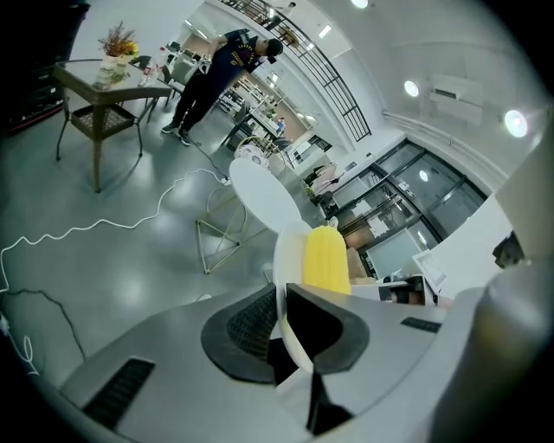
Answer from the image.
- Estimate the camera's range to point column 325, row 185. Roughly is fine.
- Somewhere near 4.55 metres.
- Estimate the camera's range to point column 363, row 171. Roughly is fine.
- Somewhere near 4.34 metres.
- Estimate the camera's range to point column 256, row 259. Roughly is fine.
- Somewhere near 1.24 metres.
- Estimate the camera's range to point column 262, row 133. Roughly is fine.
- Somewhere near 3.56 metres.
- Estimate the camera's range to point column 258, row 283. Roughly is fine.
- Somewhere near 1.09 metres.
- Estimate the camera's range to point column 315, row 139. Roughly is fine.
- Somewhere near 5.43 metres.
